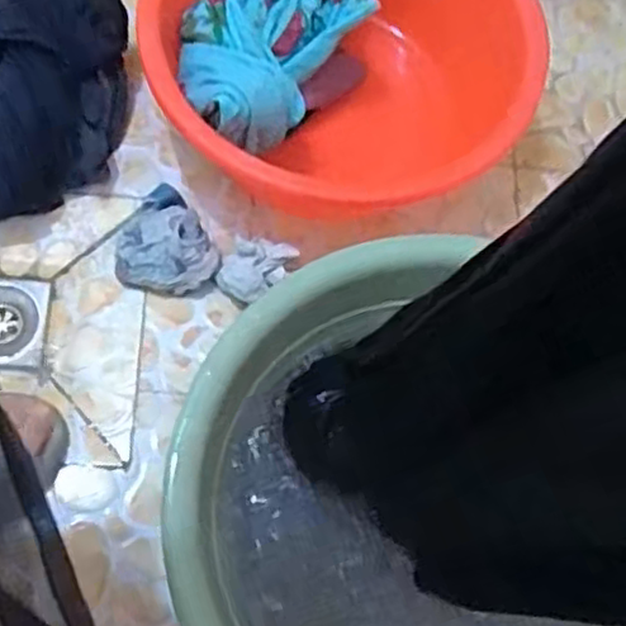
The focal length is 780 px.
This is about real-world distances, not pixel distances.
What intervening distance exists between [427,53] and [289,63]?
17.3cm

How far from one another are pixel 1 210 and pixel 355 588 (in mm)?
505

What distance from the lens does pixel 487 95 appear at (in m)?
0.81

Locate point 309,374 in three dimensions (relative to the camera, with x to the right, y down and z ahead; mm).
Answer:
(-4, 55, 685)

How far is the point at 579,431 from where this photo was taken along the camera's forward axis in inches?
16.14

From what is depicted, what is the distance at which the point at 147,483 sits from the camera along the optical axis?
0.72 metres

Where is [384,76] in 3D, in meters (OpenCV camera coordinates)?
(0.078, -0.266, 0.909)

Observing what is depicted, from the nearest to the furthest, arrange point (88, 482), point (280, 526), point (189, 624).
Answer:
point (189, 624) → point (280, 526) → point (88, 482)

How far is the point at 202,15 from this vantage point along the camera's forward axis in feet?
2.58

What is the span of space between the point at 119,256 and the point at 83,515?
0.832 ft

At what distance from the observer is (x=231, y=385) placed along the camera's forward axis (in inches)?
24.76

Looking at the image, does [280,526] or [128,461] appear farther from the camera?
[128,461]

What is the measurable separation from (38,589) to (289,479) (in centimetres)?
31.7

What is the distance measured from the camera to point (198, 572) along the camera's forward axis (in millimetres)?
593

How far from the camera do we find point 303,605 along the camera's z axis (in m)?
0.62

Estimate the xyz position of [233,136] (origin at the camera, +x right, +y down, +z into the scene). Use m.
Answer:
(-0.076, -0.165, 0.734)

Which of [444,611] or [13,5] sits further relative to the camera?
[13,5]

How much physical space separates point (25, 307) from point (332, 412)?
0.34 metres

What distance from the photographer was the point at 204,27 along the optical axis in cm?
78.2

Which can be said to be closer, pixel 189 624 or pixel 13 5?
pixel 189 624

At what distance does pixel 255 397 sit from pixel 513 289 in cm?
31.1

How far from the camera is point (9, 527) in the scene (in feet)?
1.19

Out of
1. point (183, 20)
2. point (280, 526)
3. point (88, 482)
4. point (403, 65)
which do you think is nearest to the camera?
point (280, 526)
